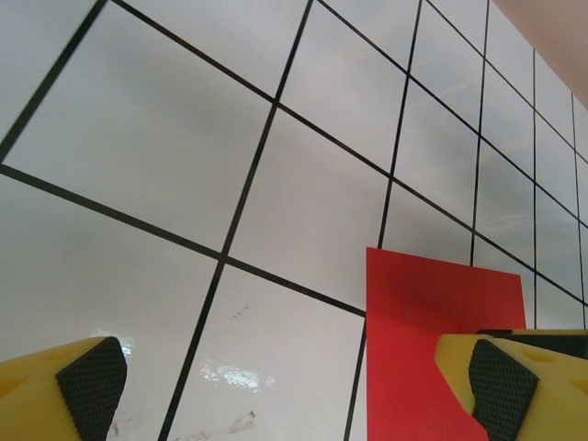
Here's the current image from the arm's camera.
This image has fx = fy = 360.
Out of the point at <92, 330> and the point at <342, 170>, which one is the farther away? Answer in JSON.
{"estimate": "point at <342, 170>"}
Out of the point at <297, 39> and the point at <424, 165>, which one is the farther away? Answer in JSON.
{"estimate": "point at <424, 165>"}
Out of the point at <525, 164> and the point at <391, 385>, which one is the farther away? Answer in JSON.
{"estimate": "point at <525, 164>"}
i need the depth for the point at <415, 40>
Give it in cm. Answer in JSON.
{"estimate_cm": 31.2}
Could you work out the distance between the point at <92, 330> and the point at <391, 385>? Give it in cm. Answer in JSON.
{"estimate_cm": 17.1}
